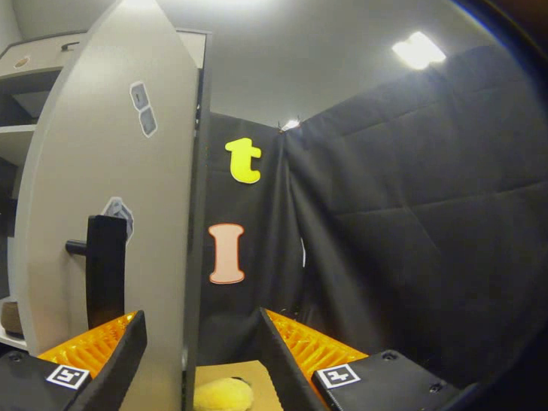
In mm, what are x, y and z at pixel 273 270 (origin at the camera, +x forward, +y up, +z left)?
(1107, -345, -10)

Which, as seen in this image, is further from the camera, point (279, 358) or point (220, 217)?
point (220, 217)

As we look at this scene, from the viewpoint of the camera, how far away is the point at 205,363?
2.830 feet

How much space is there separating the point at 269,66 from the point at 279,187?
2.696 ft

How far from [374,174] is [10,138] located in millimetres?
1078

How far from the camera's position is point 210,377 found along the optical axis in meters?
0.65

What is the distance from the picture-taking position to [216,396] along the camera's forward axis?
0.43m

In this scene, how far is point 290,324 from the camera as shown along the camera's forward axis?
0.406 feet

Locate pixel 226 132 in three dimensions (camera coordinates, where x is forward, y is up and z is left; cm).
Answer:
(114.9, 42.2, 22.2)

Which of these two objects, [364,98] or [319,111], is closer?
[364,98]

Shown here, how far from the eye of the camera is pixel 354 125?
0.95 metres

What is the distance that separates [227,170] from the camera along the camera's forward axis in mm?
1102

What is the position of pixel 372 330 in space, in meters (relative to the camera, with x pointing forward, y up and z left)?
(0.712, -0.483, -0.401)

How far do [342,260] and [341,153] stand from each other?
492 mm

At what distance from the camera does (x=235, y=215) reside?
42.57 inches

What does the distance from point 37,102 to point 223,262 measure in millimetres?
977

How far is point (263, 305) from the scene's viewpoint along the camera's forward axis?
106.6 cm

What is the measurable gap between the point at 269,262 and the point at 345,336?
0.54 m

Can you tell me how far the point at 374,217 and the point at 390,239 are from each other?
0.371 feet

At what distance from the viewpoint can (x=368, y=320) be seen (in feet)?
2.44

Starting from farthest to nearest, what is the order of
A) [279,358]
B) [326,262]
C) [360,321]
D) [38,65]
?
1. [326,262]
2. [360,321]
3. [38,65]
4. [279,358]

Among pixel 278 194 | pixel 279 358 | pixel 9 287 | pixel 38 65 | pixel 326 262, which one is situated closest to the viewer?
pixel 279 358

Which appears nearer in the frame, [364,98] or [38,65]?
[38,65]
